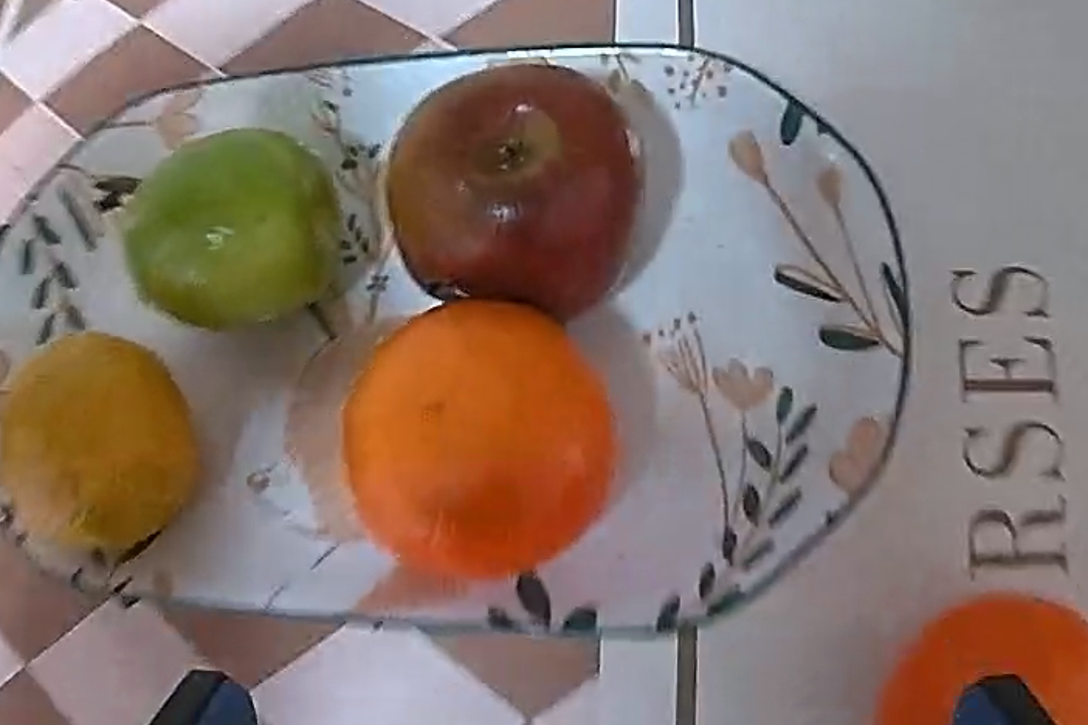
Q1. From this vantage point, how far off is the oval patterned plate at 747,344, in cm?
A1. I'd estimate 24.7 cm.

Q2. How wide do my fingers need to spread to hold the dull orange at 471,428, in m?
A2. roughly 0.061 m

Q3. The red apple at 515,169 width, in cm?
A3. About 5.9 cm across.

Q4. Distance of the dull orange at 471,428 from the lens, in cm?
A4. 20.0 cm, roughly.

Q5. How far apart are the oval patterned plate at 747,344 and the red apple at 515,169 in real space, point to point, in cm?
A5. Somewhere around 7.8 cm.

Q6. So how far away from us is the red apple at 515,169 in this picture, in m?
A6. The camera is 0.208 m from the red apple at 515,169.

